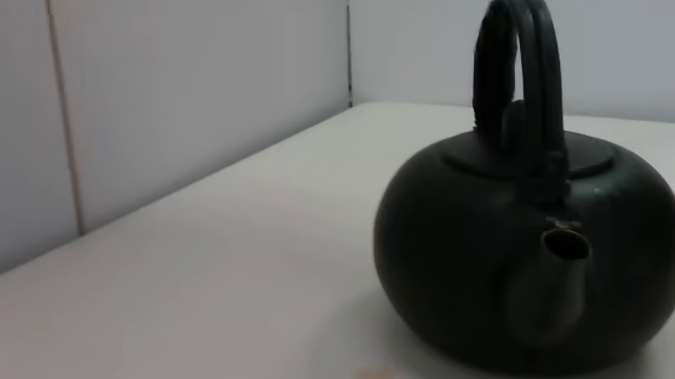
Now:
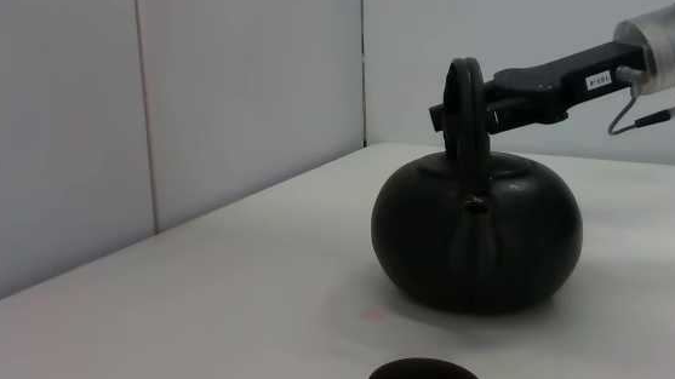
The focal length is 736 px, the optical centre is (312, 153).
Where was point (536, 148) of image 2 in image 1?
hidden
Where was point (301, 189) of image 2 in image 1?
[271, 168]
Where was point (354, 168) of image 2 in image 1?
[336, 139]
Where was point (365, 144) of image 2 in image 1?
[351, 103]
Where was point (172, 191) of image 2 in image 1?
[100, 180]
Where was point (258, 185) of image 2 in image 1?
[217, 164]
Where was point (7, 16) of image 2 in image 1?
out of view
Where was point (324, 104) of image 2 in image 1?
[297, 60]
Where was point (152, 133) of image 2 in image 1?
[66, 104]
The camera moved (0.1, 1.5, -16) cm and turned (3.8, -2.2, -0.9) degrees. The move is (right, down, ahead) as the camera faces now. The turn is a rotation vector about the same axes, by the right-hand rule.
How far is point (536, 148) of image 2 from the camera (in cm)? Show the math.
Same point in image 1: hidden, so can't triangulate
Depth by eye ≈ 89.5 cm
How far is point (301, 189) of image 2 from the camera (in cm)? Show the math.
Same point in image 1: (271, 168)
Lens distortion: small
With the camera's turn undone = (271, 168) rotated by (-3.8, 2.2, 0.9) degrees = (299, 216)
Disparity in y = 216 - 189 = 27 px
Pixels from centre = 216 - 153 = 63 px
Depth = (focal length · move down - pixels from centre · move ahead) / disparity = (736 · 1.5 - 63 · (-16)) / 27 = (1104 - (-1008)) / 27 = 2112 / 27 = 78.2 cm
